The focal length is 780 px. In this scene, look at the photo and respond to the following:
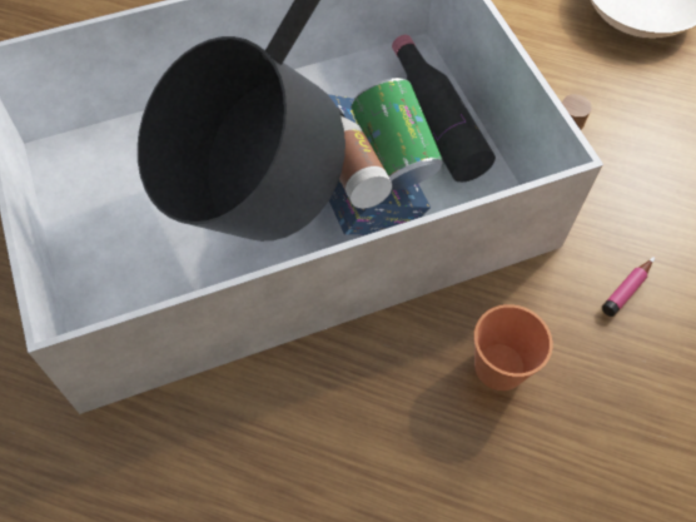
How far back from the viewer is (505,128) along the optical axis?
100.3 centimetres

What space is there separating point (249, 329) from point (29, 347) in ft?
0.74

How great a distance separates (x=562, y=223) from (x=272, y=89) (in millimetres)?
373

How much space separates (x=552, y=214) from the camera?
883 mm

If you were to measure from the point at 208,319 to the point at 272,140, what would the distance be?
0.23 metres

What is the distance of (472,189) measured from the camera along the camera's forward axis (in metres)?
1.01

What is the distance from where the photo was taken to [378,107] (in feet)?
2.86

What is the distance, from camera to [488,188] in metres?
1.01

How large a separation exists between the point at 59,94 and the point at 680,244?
0.80 m

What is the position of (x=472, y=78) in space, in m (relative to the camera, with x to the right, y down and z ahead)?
(0.167, -0.245, 1.048)

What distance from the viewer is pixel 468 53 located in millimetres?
1035

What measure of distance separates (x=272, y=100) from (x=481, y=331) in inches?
13.98

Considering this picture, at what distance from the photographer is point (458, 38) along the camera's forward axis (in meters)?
1.05

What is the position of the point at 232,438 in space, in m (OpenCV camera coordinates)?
(-0.125, 0.191, 0.845)

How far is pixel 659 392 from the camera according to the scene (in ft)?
2.89

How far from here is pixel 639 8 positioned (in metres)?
1.18

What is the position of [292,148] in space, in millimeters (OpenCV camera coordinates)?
(-54, -110, 764)
